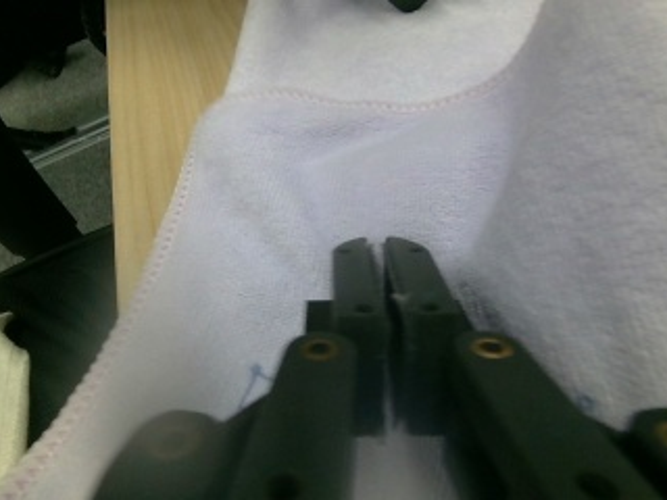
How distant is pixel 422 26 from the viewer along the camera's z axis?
19.5 centimetres

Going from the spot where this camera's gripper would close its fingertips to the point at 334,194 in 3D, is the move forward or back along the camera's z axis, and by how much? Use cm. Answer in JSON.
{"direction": "forward", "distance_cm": 5.0}

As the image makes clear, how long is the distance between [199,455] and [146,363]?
8.9cm

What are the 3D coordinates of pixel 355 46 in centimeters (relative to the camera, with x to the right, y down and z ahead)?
(0.9, -8.7, 19.4)

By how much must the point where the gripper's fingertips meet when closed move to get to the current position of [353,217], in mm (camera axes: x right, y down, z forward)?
(-3, -19, 41)

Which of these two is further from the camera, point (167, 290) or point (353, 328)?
point (167, 290)

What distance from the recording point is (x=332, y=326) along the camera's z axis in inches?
3.38

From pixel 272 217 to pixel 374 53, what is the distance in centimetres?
8.8

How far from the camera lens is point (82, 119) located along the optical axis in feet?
4.427

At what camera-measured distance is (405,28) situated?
0.196 m

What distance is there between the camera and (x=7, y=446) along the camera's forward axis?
0.170 m

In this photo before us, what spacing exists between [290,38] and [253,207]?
0.293ft

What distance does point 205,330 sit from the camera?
13.7 centimetres

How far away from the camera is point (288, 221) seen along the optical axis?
15.6 cm

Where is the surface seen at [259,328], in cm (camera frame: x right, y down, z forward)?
(-2.2, 2.3, 13.4)

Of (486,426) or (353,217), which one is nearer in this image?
(486,426)

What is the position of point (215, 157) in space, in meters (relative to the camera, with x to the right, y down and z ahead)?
(-0.045, -0.036, 0.174)

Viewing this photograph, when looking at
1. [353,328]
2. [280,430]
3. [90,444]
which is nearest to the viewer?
[280,430]

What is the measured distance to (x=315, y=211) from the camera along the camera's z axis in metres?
0.159

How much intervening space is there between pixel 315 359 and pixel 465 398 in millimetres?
23

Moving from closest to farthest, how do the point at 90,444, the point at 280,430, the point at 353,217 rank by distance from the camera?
the point at 280,430
the point at 90,444
the point at 353,217

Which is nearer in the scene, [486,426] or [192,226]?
[486,426]

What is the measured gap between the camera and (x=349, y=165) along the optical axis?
167 millimetres

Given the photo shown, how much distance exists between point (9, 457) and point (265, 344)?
11.9 cm

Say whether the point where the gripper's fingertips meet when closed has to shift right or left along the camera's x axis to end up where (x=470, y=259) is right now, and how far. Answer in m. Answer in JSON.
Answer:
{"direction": "right", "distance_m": 0.031}

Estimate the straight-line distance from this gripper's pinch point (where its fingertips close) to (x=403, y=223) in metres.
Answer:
0.040

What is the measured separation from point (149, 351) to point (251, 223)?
53 mm
